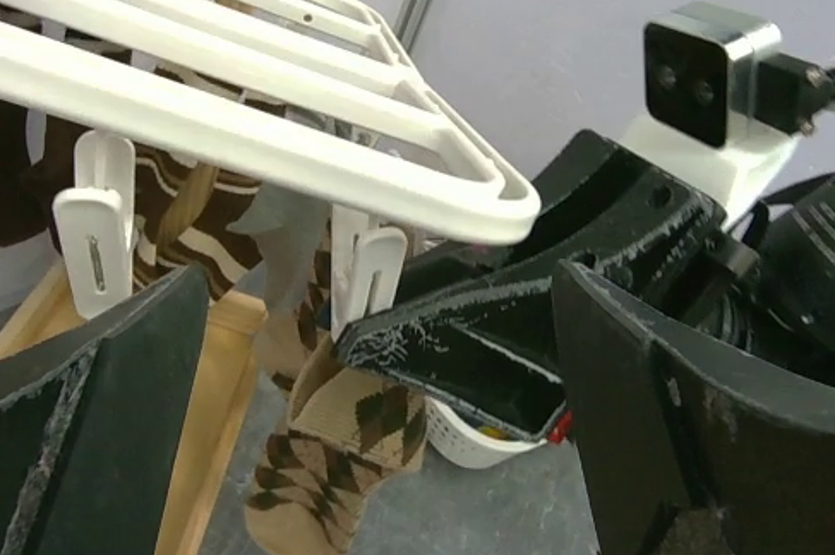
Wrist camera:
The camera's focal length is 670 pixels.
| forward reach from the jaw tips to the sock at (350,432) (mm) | 6 |
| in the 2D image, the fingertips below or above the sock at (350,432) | above |
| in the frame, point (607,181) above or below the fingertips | above |
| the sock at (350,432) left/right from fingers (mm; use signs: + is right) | -11 |
